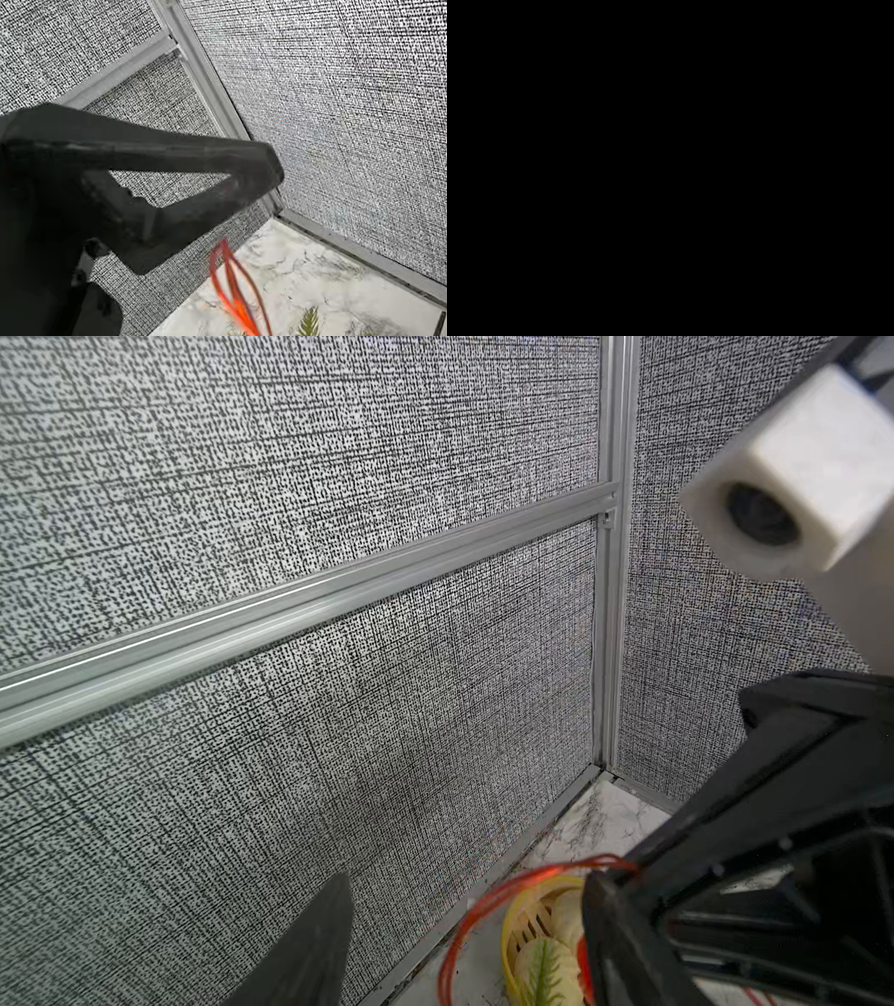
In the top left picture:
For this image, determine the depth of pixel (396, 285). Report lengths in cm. Pixel (396, 285) lies at roughly 62.9 centimeters from the camera.
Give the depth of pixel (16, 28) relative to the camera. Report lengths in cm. From the lens, pixel (16, 28) is about 71.8 centimeters away.
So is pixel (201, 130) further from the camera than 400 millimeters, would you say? yes
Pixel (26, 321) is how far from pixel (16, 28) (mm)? The real-world distance between pixel (16, 28) and pixel (26, 321) is approximately 677 millimeters.
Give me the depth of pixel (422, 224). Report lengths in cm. Pixel (422, 224) is at a depth of 53.5 centimeters.
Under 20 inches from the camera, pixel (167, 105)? no
